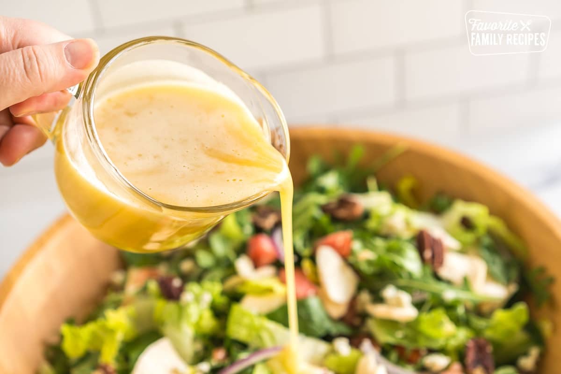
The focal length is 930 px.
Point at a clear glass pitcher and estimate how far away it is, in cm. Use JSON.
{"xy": [102, 176], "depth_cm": 40.8}
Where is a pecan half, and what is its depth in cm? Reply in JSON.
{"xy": [344, 208], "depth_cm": 58.7}
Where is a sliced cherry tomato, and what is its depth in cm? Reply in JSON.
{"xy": [300, 284], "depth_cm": 54.9}
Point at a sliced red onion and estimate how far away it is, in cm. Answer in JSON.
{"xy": [278, 242], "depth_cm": 57.6}
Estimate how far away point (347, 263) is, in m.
0.555
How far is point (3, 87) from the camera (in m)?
0.408
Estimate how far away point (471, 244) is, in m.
0.585
